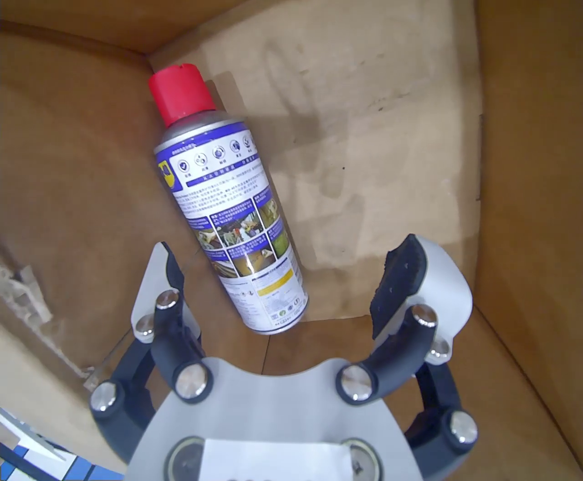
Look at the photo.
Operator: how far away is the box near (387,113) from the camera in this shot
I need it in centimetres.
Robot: 14.7
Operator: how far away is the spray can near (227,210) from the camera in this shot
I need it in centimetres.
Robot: 13.1
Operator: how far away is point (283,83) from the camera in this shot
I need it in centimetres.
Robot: 14.7
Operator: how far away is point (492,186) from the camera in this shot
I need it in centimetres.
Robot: 14.6
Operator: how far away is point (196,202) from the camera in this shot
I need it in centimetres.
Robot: 12.9
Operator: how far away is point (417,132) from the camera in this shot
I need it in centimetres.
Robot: 14.9
